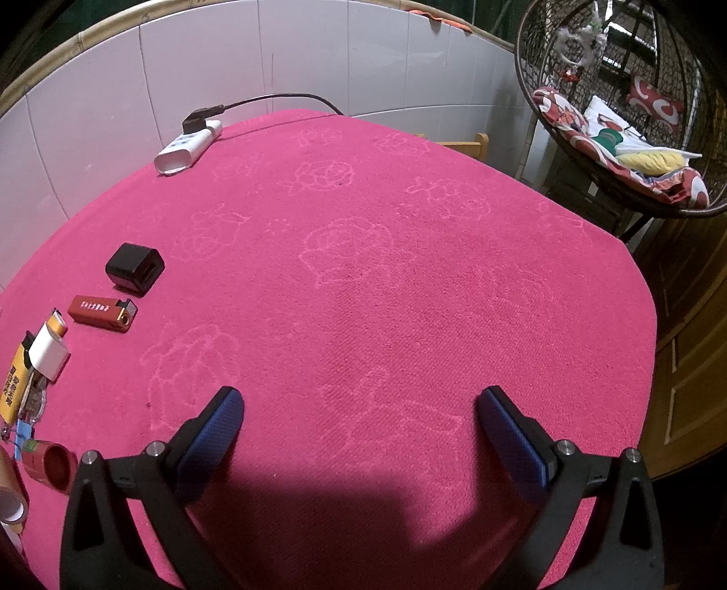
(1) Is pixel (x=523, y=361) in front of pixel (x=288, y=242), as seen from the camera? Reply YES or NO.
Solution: YES
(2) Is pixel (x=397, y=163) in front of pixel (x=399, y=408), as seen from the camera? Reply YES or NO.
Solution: NO
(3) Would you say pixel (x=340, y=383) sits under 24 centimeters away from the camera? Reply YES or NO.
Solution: YES
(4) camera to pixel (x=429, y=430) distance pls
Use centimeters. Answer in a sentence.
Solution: Relative to the camera, pixel (x=429, y=430) sits at a depth of 10.7 centimeters.
